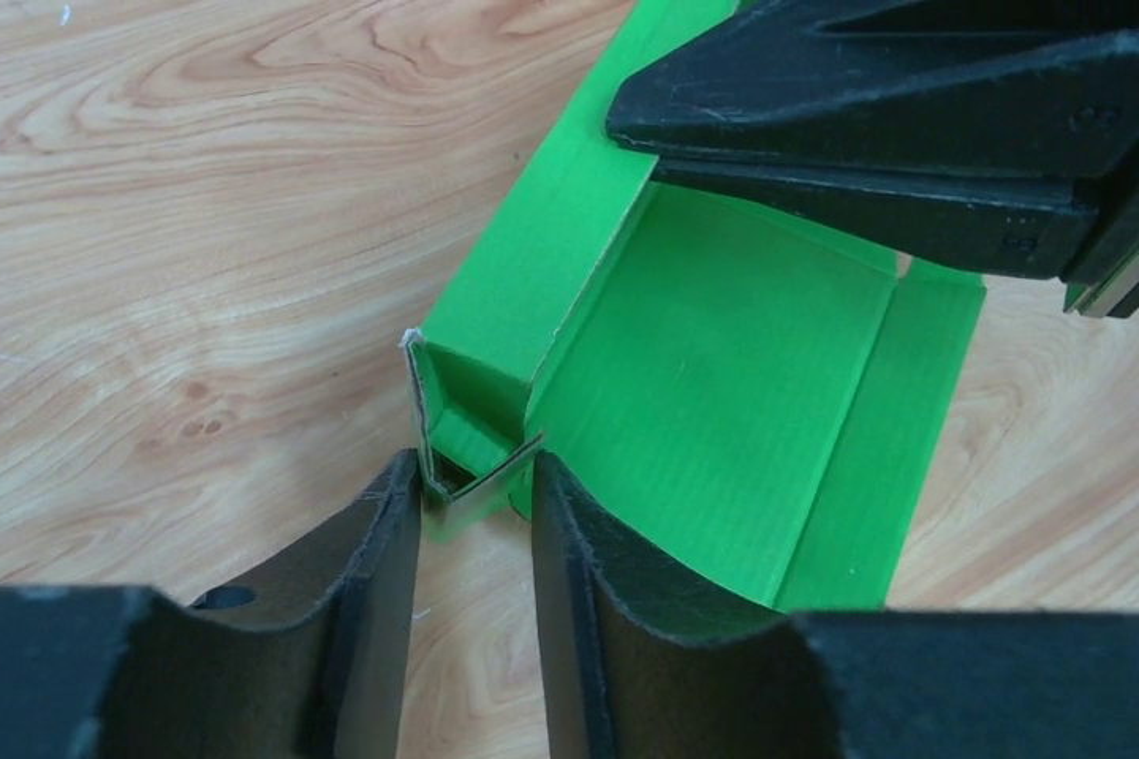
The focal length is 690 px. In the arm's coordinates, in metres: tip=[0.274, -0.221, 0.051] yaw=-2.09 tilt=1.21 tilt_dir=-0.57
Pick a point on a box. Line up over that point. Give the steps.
Box: pixel (731, 396)
Going straight down, the gripper lands at: (474, 465)
Gap right in the picture: about 0.079 m
Gap up in the picture: about 0.030 m
Picture right, in the arm's axes = (cos(yaw), sin(yaw)) = (cos(-2.09), sin(-2.09)) = (-0.496, -0.868)
Picture up, in the arm's axes = (-sin(yaw), cos(yaw)) = (0.868, -0.496)
Move = gap right * picture right + gap up * picture up = 0.079 * (-0.496, -0.868) + 0.030 * (0.868, -0.496) = (-0.013, -0.083) m
New position = tip + move = (0.274, -0.221) + (-0.013, -0.083) = (0.261, -0.304) m
Length of the move = sqrt((-0.013)^2 + (-0.083)^2) = 0.084 m
Lined up before moving (within 0.02 m)? 0.084 >= 0.02, so no
